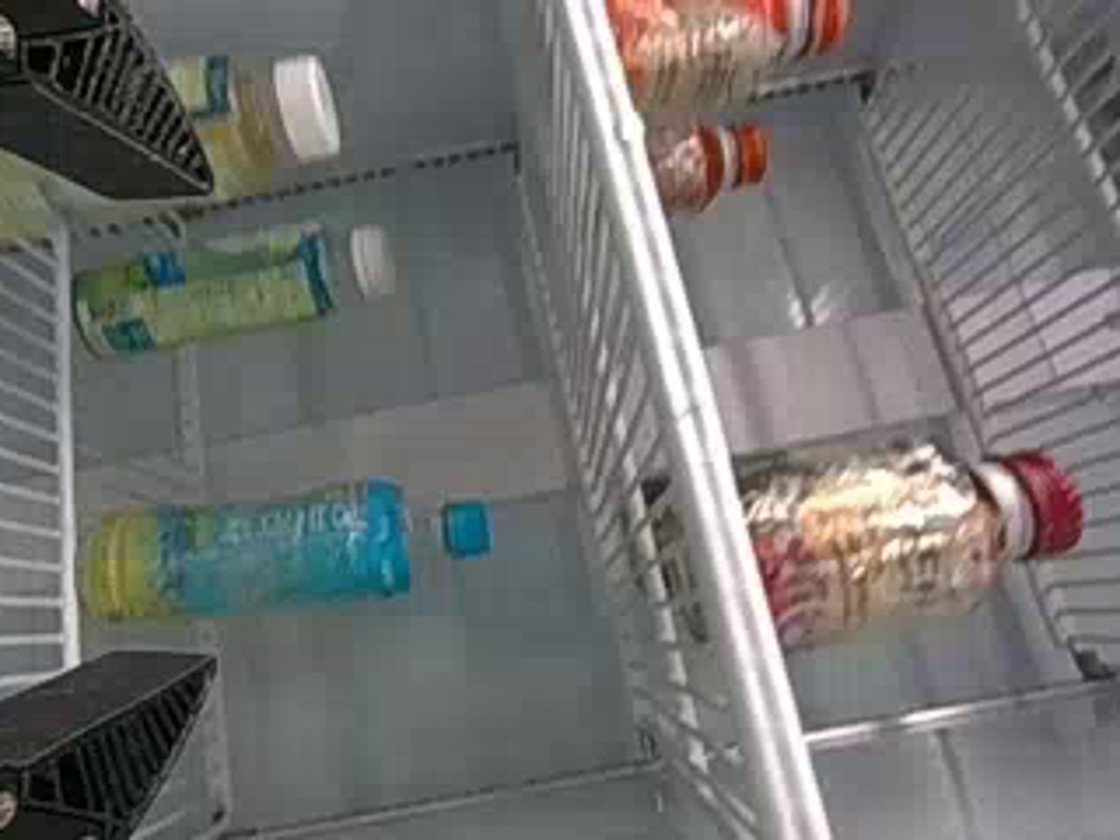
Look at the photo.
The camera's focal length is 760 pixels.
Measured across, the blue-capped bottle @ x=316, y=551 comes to 5.3 cm.
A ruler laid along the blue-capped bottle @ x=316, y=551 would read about 20.2 cm.
